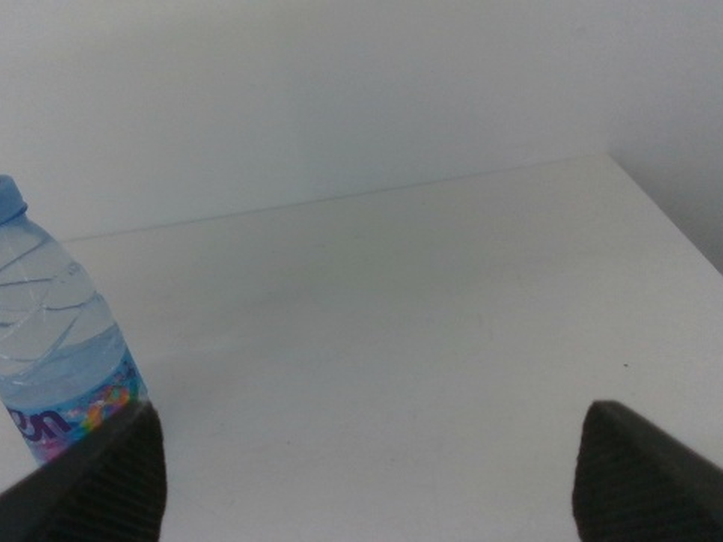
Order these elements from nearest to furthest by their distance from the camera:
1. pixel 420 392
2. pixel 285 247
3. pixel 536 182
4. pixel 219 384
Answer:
1. pixel 420 392
2. pixel 219 384
3. pixel 285 247
4. pixel 536 182

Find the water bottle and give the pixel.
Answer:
(42, 350)

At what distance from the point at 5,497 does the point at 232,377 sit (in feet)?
1.146

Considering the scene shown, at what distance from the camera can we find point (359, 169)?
2.097ft

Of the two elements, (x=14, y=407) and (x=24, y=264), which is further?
(x=14, y=407)

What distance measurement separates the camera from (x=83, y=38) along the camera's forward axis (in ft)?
1.853

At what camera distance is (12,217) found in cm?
30.1

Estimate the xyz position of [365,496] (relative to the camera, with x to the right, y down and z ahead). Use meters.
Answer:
(0.002, 0.109, 0.331)

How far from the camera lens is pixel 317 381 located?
41.3 cm

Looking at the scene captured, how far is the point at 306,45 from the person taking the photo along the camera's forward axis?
1.896 feet

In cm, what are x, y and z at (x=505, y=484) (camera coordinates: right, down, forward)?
(6.8, 10.1, 32.8)

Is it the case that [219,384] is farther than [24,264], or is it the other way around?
[219,384]

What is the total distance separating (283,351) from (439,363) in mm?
102

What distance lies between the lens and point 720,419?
0.347m

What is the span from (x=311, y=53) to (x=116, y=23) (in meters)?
0.163

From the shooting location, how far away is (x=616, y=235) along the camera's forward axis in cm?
51.6

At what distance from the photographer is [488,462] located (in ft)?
1.118

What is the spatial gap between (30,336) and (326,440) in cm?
15.9
